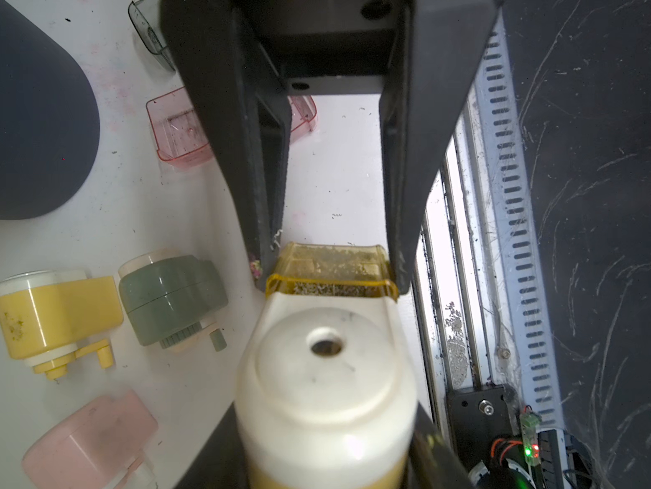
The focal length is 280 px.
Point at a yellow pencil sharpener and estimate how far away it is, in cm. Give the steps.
Position in the image: (55, 307)
Edges: (49, 270), (70, 362)
Size in pixels = sqrt((70 - 49)**2 + (362 - 270)**2) = 94 px
True size ~ 7.7 cm
Distance = focal length * true size / size in pixels = 280 * 7.7 / 94 = 22.9 cm
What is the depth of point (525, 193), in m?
0.291
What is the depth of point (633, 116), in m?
0.287
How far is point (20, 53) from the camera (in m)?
0.223
